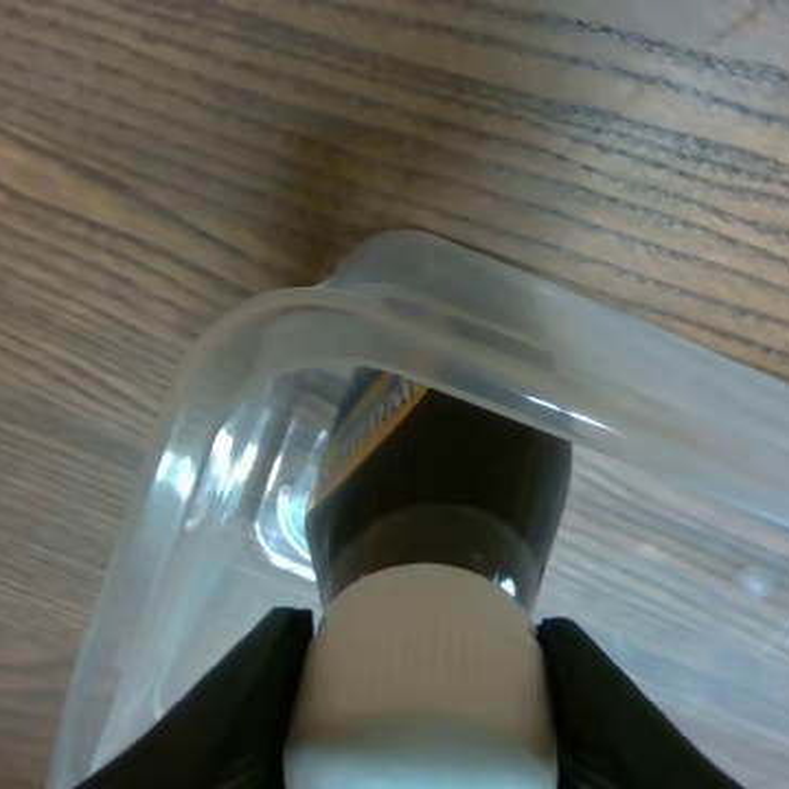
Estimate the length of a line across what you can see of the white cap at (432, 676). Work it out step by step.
Physical size: about 2.6 cm
Edge pixels: (303, 676), (542, 676)
Size in the image = 542 - 303 = 239 px
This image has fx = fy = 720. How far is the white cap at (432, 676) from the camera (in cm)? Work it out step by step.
Depth = focal length * physical size / size in the image = 720 * 2.6 / 239 = 7.8 cm
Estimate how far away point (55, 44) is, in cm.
16.1
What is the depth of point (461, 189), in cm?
17.1
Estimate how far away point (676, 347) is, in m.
0.185
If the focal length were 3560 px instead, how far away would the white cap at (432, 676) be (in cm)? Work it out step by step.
Depth = focal length * physical size / size in the image = 3560 * 2.6 / 239 = 38.7 cm
